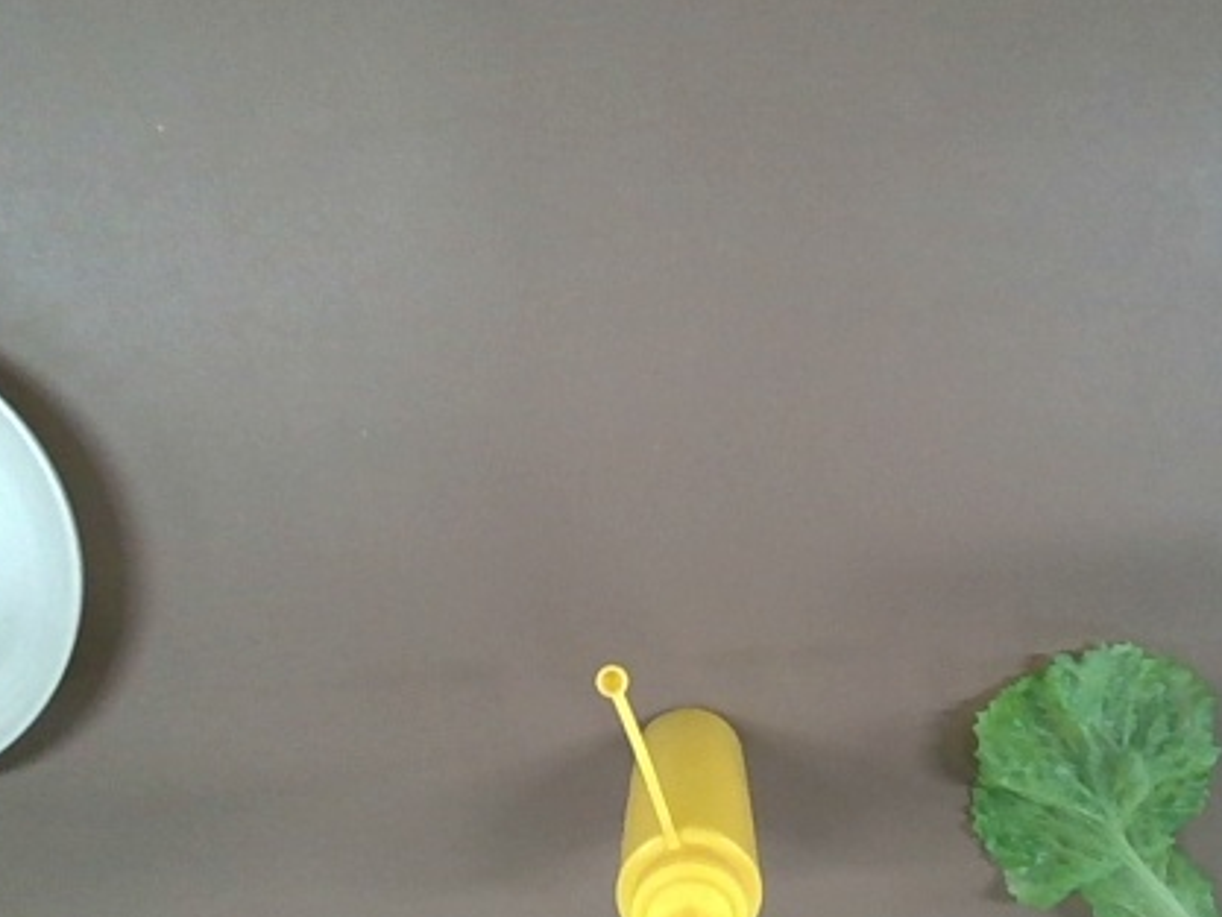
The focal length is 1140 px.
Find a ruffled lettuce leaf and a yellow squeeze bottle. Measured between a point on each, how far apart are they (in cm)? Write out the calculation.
Ruffled lettuce leaf: pixel (1106, 798), depth ~ 49.0 cm
Yellow squeeze bottle: pixel (687, 845), depth ~ 36.9 cm
Difference in the image plane ~ 17.9 cm
Depth difference = 49.0 - 36.9 = 12.1 cm
Total distance = sqrt(difference in the image plane**2 + depth difference**2) = sqrt(17.9**2 + 12.1**2) = 21.6 cm
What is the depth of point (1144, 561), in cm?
49.4
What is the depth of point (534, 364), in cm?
46.9
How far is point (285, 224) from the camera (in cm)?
45.4
